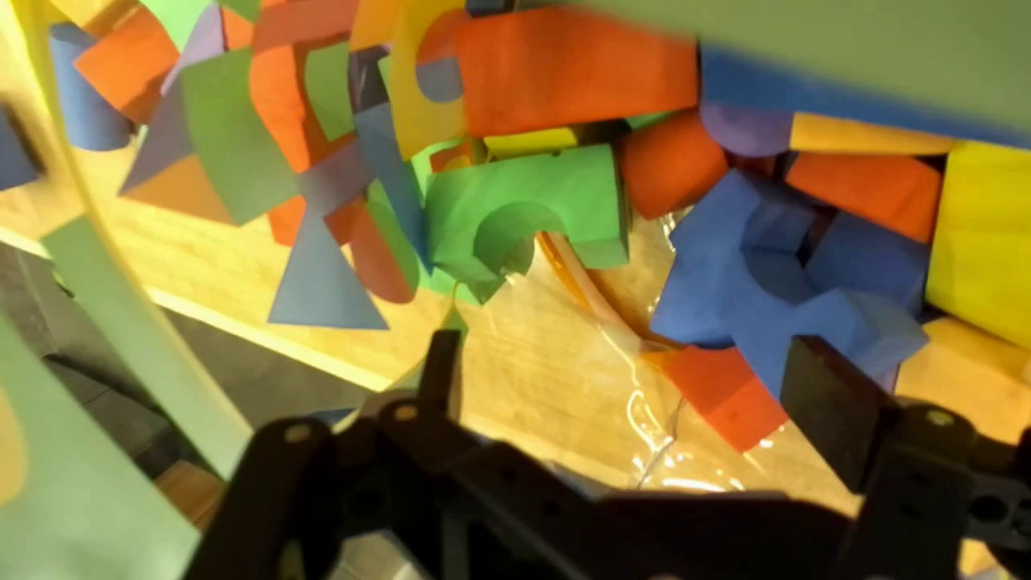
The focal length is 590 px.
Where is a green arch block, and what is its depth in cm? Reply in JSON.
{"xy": [583, 189], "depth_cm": 21.7}
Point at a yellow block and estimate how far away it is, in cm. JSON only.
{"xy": [983, 234], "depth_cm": 16.2}
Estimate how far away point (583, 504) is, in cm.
8.4
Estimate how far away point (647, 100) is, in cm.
18.2
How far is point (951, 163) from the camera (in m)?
0.165
